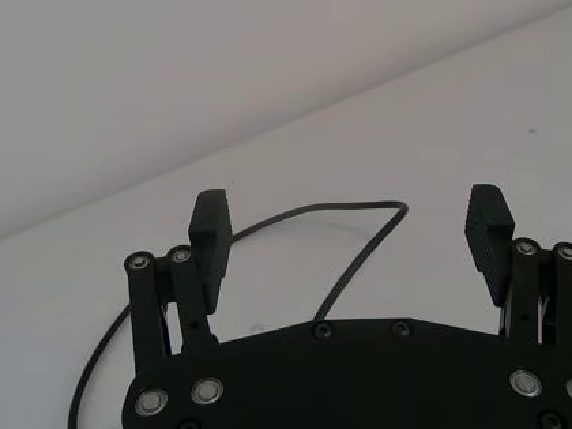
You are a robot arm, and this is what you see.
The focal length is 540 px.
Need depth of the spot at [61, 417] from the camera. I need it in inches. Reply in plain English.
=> 15.3 inches or so.
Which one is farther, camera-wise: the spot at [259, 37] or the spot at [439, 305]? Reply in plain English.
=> That would be the spot at [259, 37].
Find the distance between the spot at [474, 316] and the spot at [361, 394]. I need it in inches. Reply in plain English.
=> Best guess: 10.2 inches.
